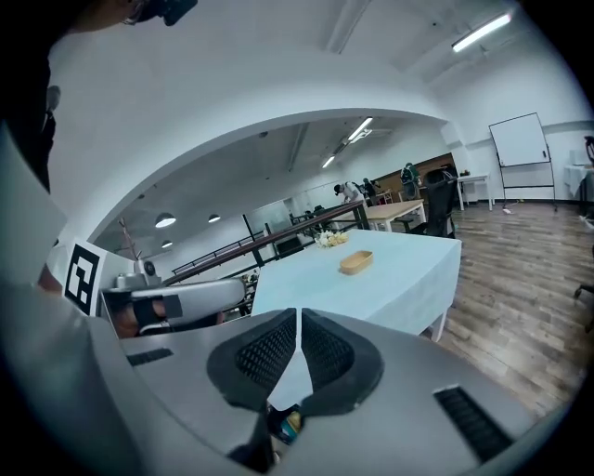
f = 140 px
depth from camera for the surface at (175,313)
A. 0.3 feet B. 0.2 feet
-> A. 0.3 feet
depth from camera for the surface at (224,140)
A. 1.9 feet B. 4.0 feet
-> B. 4.0 feet
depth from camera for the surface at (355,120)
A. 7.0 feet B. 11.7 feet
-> B. 11.7 feet
